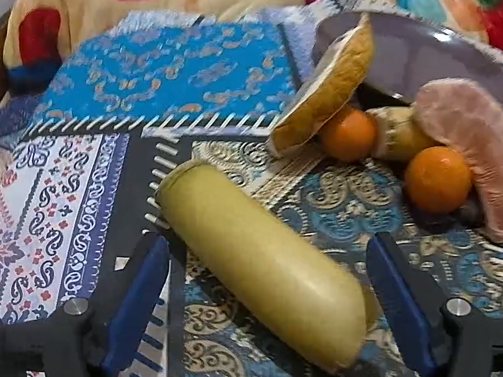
Let me know whether the long yellow-green fruit at (262,263) exceeds 68 mm in width.
No.
